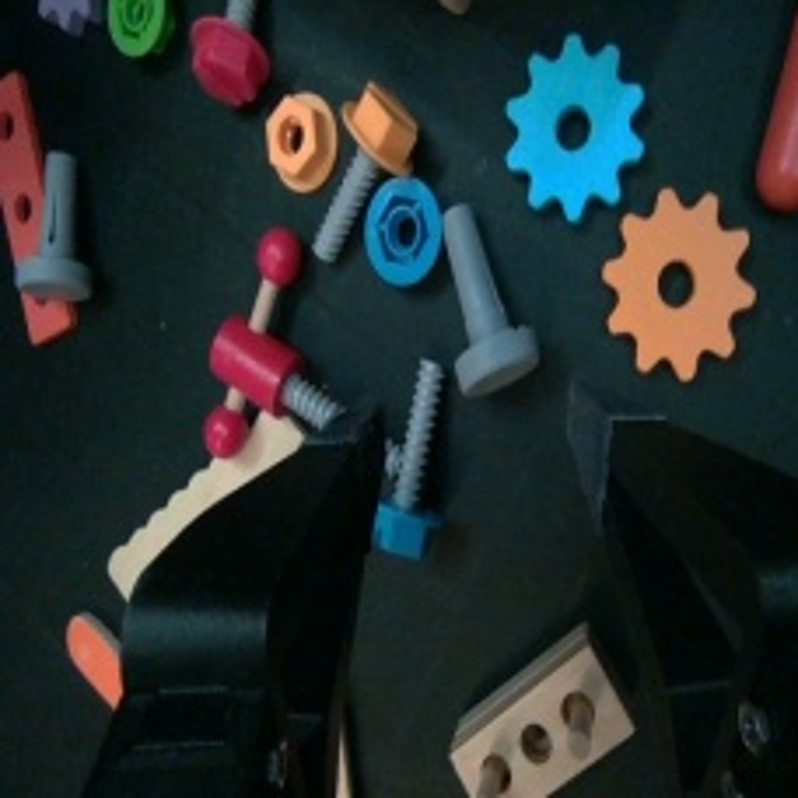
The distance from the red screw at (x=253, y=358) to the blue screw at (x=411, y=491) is 8.3 centimetres.
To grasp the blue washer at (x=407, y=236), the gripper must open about 3.3 centimetres.
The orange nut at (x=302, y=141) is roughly 3.1 centimetres across.
